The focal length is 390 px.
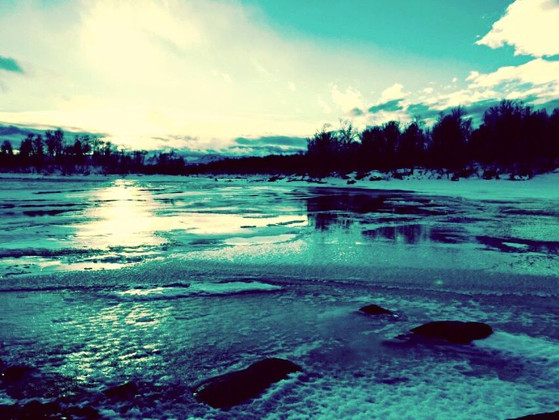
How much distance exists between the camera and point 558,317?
4.43 metres

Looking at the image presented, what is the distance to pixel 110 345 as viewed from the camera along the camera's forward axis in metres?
3.63

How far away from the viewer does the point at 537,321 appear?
4.29 metres

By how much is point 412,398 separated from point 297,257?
4845 mm

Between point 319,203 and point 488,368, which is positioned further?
point 319,203

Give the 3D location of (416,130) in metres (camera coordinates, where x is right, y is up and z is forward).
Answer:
(26.29, 15.19, 74.12)

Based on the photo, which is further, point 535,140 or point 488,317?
point 535,140

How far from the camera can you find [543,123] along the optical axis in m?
61.8

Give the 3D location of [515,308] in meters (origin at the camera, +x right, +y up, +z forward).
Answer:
(2.94, -1.22, 4.80)

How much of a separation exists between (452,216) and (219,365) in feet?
45.8

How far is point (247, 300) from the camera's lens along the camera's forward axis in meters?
5.04

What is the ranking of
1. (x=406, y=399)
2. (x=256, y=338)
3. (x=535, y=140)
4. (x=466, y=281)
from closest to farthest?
(x=406, y=399) < (x=256, y=338) < (x=466, y=281) < (x=535, y=140)

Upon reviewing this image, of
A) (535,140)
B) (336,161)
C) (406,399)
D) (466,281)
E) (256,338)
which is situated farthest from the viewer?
(336,161)

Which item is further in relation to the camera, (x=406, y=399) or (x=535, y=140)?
(x=535, y=140)

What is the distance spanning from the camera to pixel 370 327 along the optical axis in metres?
4.12

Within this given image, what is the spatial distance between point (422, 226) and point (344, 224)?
2431mm

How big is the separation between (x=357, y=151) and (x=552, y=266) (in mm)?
73336

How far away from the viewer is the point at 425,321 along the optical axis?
4355mm

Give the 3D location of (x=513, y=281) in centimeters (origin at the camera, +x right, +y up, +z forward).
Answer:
(364, -111, 601)

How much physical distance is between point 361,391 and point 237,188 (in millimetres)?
41553

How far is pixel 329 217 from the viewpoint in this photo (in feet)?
47.4

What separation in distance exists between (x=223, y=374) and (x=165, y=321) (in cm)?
140

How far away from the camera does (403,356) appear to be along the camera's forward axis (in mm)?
3482
